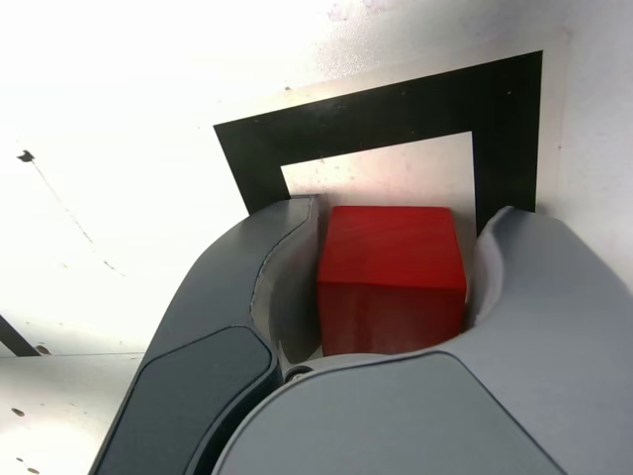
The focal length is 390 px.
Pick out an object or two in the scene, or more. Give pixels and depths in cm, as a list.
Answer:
- red cube (392,272): 10.8 cm

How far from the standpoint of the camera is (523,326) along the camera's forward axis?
64mm

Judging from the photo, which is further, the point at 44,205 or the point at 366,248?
the point at 44,205

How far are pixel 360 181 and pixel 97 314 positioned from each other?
15.6 centimetres

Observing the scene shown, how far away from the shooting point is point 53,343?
223mm

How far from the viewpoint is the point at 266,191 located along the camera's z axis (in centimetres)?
13.9

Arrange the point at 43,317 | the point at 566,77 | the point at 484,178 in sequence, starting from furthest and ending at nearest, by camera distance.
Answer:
the point at 43,317 > the point at 484,178 > the point at 566,77

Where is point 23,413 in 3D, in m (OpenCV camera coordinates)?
(-0.217, 0.131, 0.287)

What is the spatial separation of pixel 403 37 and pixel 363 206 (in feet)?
0.176

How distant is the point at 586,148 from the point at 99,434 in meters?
0.343

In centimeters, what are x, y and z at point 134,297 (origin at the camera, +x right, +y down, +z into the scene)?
(-8.7, 2.9, 18.6)

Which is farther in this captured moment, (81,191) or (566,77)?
(81,191)

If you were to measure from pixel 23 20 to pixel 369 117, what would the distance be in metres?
0.111

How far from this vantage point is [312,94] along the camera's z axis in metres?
0.117

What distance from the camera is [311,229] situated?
0.107 m

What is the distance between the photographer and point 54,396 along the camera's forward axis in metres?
0.261

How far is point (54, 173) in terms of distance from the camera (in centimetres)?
15.1

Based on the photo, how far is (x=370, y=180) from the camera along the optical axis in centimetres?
13.0
